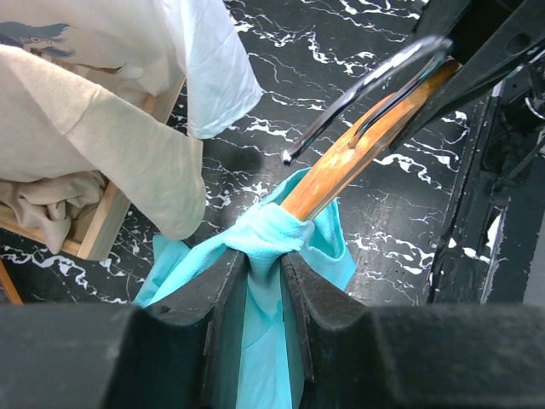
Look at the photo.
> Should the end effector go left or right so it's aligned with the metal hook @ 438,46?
Right, that's it.
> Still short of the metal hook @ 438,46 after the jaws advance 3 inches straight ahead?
Yep
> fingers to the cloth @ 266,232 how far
I estimate 0.9 inches.
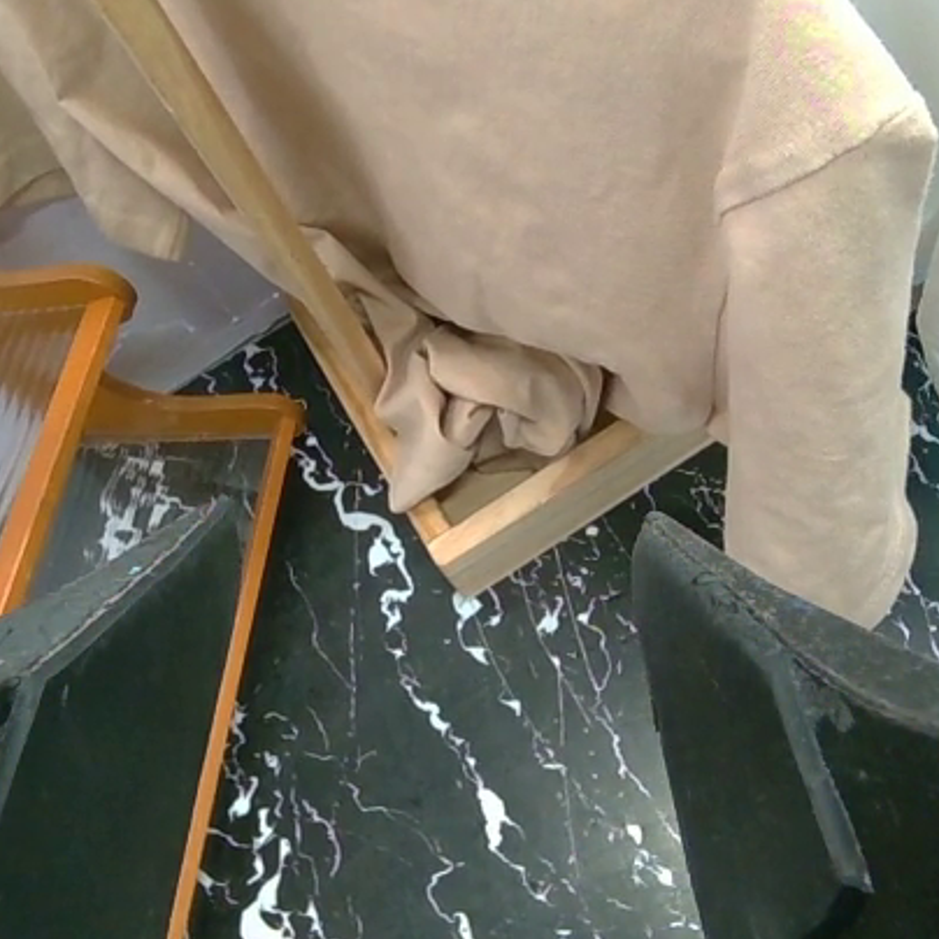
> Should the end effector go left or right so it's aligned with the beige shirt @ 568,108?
Right, that's it.
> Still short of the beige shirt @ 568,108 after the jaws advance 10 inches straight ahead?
Nope
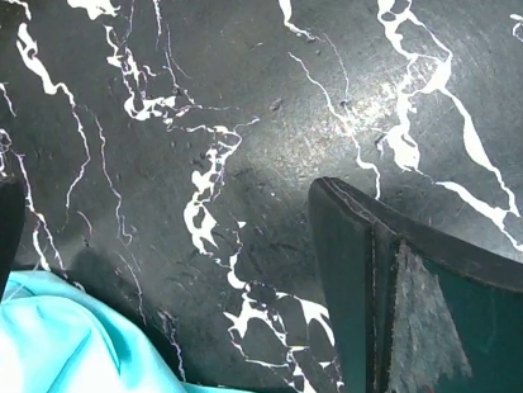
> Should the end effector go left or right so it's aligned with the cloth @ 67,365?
Left, that's it.
